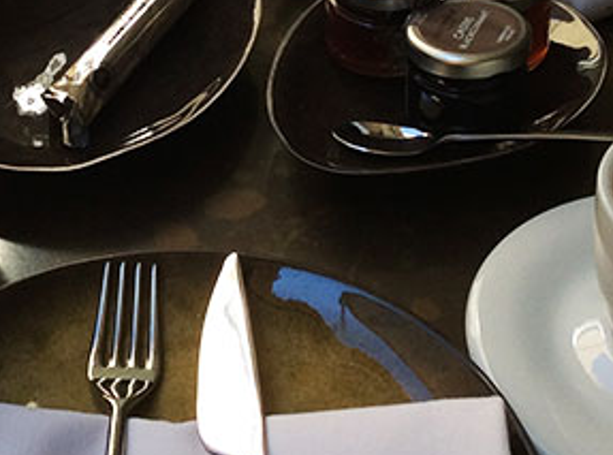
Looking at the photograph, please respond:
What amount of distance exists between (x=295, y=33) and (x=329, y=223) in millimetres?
136

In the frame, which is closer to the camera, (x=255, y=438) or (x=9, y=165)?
(x=255, y=438)

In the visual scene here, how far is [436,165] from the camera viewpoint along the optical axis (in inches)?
23.3

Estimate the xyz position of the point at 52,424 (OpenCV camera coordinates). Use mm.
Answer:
(-92, 72, 449)

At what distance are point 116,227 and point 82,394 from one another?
13 centimetres

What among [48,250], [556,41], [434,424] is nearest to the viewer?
[434,424]

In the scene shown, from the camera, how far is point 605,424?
0.48 metres

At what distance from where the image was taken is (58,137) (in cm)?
62

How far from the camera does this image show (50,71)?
66 centimetres

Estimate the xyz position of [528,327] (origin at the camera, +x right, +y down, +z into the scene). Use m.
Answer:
(0.09, 0.04, 0.52)

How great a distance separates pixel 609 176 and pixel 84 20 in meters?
0.33

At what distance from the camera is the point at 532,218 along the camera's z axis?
22.6 inches

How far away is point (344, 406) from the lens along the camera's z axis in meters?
0.48

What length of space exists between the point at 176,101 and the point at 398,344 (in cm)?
22

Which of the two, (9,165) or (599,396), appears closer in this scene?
(599,396)

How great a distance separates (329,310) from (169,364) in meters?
0.07

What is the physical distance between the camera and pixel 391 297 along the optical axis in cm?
56

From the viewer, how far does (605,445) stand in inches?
18.6

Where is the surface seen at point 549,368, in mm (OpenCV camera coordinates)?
(94, 55, 503)

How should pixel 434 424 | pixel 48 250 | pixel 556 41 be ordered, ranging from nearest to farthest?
pixel 434 424, pixel 48 250, pixel 556 41

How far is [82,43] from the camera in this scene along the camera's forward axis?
2.23 feet

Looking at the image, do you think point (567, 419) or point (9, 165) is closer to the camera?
point (567, 419)

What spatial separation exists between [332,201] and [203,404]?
168mm
